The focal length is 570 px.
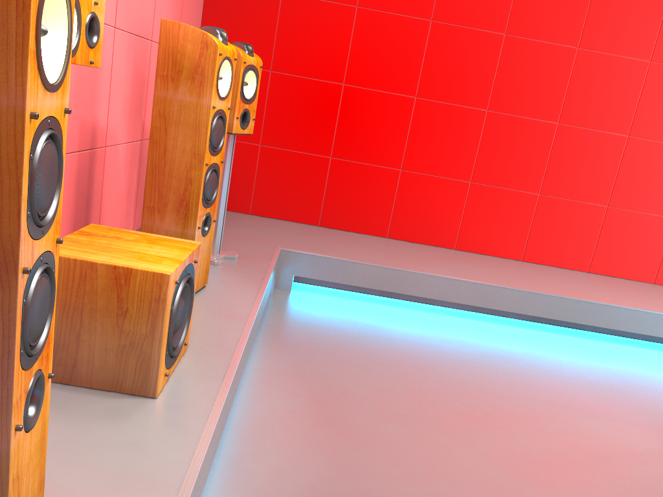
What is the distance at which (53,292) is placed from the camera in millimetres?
965

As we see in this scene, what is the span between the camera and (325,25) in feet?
12.5

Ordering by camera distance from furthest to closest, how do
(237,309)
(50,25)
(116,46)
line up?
(116,46) > (237,309) > (50,25)

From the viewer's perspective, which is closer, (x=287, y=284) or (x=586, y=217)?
(x=287, y=284)

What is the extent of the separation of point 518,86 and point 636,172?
1.05m

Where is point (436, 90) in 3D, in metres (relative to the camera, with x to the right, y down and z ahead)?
(0.71, -1.07, 3.90)

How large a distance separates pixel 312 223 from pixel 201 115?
205 centimetres

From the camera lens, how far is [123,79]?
260 cm

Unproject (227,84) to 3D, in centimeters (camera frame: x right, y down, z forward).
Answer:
(-41, -64, 225)

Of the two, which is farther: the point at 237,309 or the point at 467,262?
the point at 467,262

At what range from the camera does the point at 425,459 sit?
1.95 m

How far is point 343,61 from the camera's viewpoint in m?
3.86

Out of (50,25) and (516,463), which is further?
(516,463)

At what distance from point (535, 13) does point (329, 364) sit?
9.07 ft

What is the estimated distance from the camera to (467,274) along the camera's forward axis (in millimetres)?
3533

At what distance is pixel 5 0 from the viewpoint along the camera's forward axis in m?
0.70

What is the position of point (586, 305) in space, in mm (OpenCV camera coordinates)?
(1524, 342, 3425)

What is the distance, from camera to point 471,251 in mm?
4172

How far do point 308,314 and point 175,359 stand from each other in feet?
4.62

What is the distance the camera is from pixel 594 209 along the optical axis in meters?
4.09

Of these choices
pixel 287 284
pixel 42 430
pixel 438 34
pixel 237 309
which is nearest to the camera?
pixel 42 430

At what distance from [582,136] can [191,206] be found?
2940 mm

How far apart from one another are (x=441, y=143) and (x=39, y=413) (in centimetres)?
342
